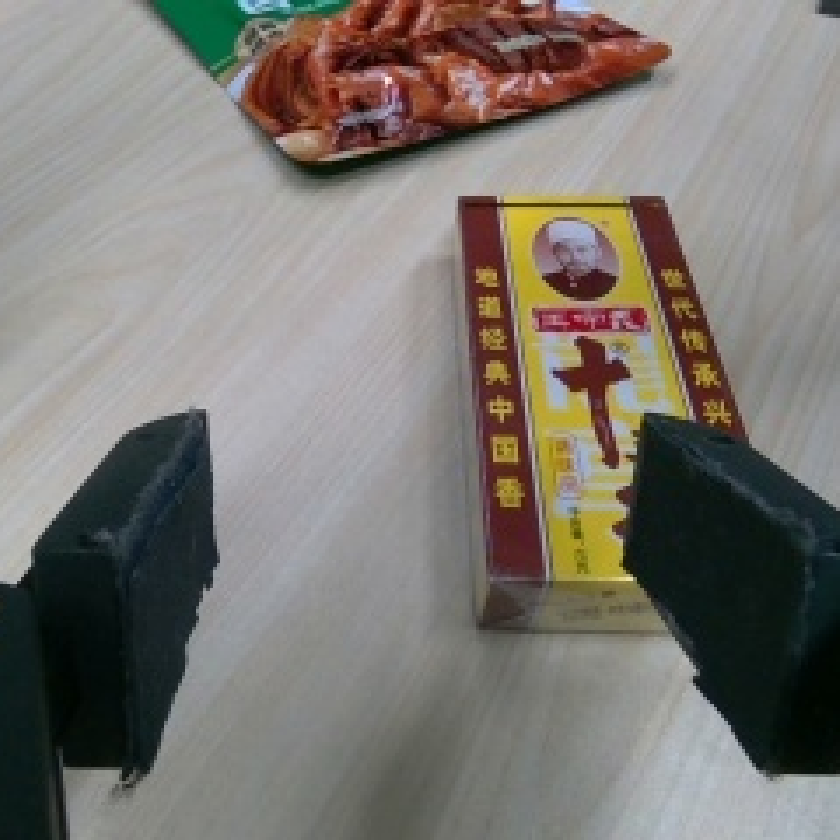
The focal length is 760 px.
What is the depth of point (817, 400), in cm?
19.9
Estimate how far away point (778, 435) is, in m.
0.192
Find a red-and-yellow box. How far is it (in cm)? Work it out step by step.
Position in the image: (586, 337)
Opposite edges: (471, 416), (737, 407)
Size in pixels = √((737 - 471)² + (416 - 407)²) = 266 px
Physical size ≈ 5.9 cm
Distance from the camera = focal length × physical size / size in pixels = 760 × 5.9 / 266 = 16.9 cm
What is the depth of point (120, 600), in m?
0.069
